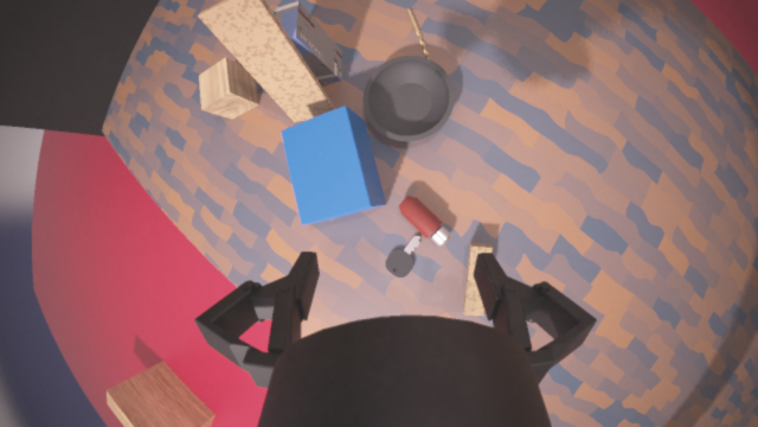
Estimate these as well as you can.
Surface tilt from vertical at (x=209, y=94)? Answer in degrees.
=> 90 degrees
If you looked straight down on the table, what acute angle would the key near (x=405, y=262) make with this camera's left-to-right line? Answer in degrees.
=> 55 degrees
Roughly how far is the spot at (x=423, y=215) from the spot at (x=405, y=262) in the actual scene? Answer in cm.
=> 5.0 cm
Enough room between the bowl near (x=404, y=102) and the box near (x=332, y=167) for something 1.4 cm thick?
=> no
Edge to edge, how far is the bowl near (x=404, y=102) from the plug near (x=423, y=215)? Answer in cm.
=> 4.7 cm
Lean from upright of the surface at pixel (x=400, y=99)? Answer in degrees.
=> 90 degrees
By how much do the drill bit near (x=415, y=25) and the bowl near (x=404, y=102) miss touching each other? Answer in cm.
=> 1.3 cm
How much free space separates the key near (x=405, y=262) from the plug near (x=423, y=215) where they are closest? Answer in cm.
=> 0.6 cm
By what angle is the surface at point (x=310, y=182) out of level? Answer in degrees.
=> 0 degrees
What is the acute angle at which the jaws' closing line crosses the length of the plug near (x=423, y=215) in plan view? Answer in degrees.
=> 42 degrees
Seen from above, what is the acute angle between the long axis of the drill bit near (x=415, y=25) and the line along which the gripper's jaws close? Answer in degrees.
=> 74 degrees
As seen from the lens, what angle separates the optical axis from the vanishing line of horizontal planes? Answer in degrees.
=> 76 degrees
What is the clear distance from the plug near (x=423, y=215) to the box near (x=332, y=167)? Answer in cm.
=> 1.3 cm
